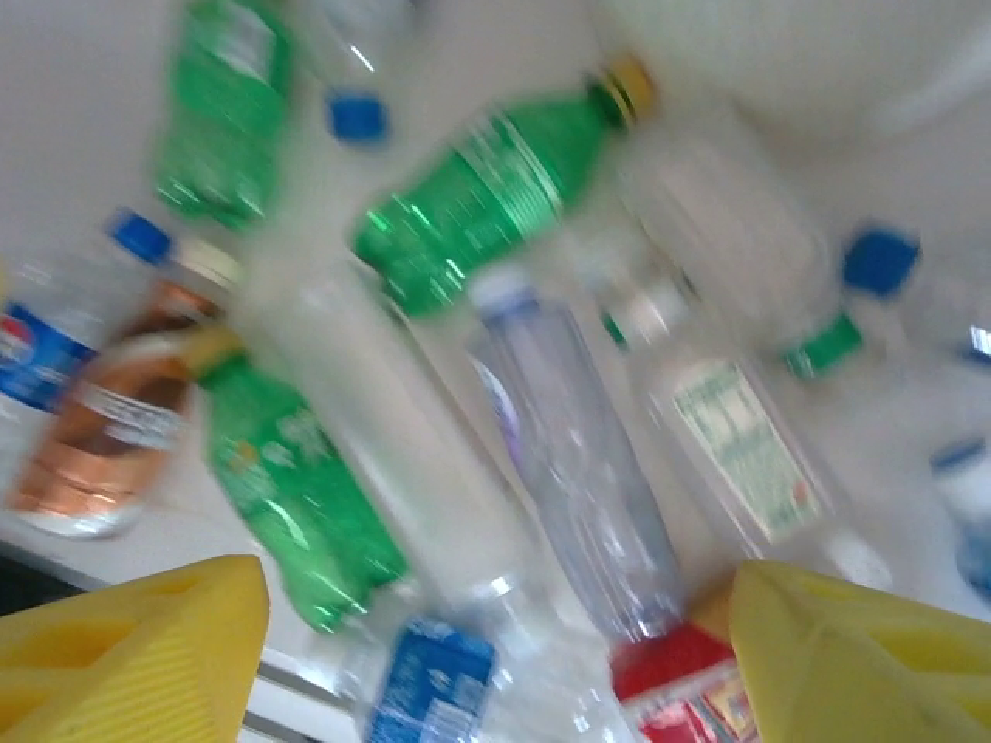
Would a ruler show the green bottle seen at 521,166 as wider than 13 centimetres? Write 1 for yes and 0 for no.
0
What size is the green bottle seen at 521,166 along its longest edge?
16.1 centimetres.
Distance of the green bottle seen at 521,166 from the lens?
27.4 centimetres.
